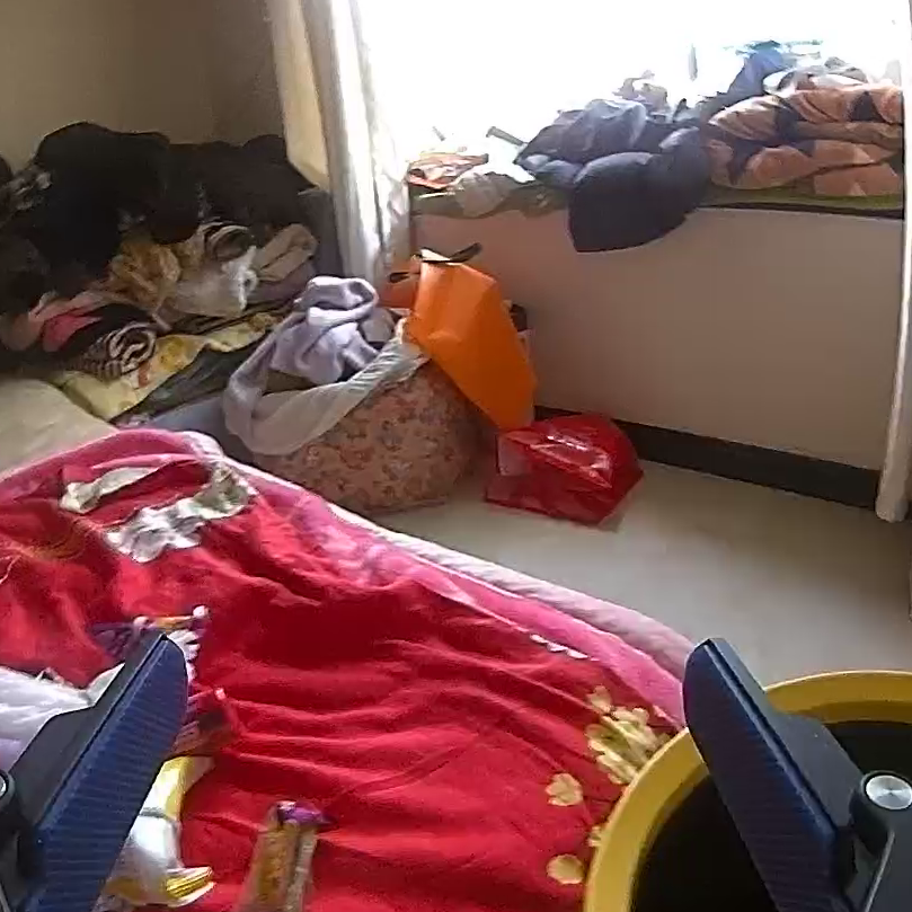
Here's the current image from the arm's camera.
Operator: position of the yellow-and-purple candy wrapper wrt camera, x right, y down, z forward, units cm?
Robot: -6.5, 17.4, 25.0
